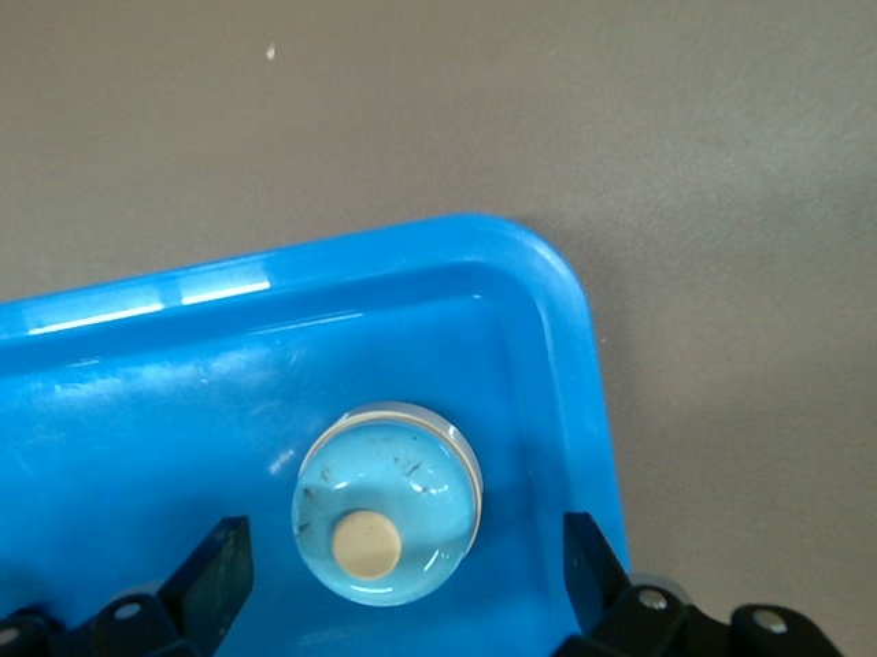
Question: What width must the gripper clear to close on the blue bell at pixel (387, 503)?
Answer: roughly 6.0 cm

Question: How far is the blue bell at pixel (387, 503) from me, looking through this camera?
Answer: roughly 15.3 cm

